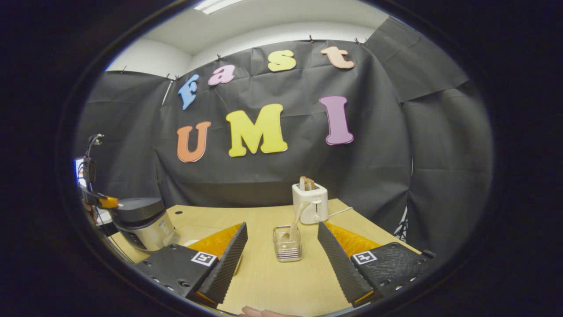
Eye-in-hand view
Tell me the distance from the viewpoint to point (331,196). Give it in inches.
About 31.5 inches
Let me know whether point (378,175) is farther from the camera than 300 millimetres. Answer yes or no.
Yes
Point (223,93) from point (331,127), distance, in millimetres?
About 751 millimetres
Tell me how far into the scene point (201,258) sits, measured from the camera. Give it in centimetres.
About 6.5 centimetres
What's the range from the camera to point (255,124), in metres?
About 0.781 metres
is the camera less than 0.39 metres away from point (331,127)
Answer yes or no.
No
